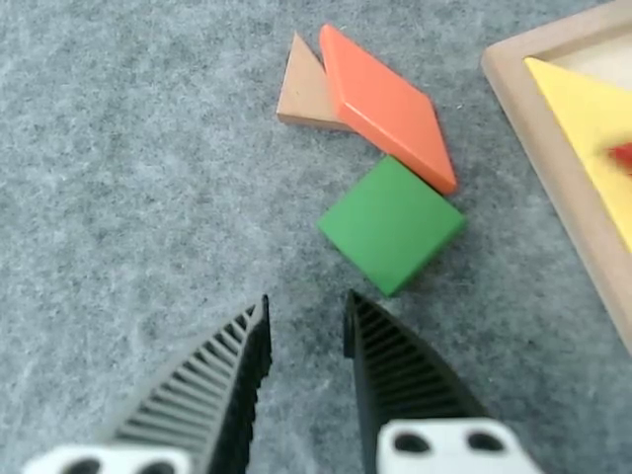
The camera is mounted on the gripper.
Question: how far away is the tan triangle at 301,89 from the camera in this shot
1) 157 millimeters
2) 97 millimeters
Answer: 1) 157 millimeters

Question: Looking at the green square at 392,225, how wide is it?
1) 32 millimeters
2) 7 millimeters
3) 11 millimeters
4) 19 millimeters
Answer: 1) 32 millimeters

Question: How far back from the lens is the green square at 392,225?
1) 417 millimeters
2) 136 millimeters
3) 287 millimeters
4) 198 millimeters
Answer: 2) 136 millimeters

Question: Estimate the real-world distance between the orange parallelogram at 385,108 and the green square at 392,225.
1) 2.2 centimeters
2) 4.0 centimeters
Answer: 2) 4.0 centimeters

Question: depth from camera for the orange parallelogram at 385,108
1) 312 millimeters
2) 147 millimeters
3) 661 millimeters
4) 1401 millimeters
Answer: 2) 147 millimeters

